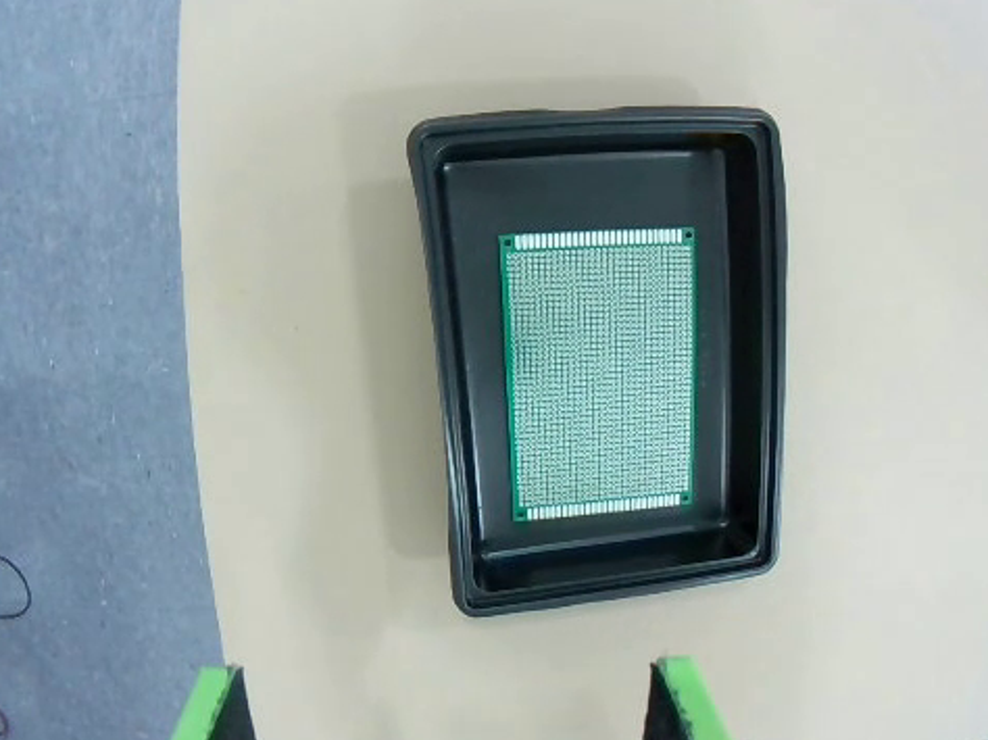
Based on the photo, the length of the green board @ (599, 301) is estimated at 0.119 m.
